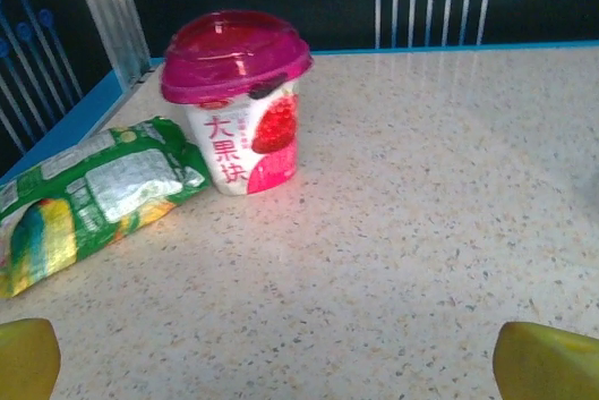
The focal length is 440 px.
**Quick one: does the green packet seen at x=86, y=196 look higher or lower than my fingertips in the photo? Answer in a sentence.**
In the photo, the green packet seen at x=86, y=196 appears higher than the fingertips.

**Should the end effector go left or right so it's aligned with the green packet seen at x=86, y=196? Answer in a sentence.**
To grasp the green packet seen at x=86, y=196, the jaws have to slide left.

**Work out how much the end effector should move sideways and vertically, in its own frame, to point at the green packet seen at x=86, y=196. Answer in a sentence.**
Aligning the claw with the green packet seen at x=86, y=196 in the gripper's own frame takes 13.1 centimetres to the left and 7.4 centimetres down.

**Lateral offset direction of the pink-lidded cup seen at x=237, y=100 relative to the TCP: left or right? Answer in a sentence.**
From the hand's current position, the pink-lidded cup seen at x=237, y=100 is to the left.

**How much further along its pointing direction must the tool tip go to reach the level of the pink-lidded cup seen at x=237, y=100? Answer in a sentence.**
Counting only the direction the gripper points, the pink-lidded cup seen at x=237, y=100 is ahead of the jaw tips by 19.5 centimetres.

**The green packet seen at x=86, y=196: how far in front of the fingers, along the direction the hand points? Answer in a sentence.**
Depth-wise, along the approach, the green packet seen at x=86, y=196 lies in front of the fingers by 20.0 centimetres.

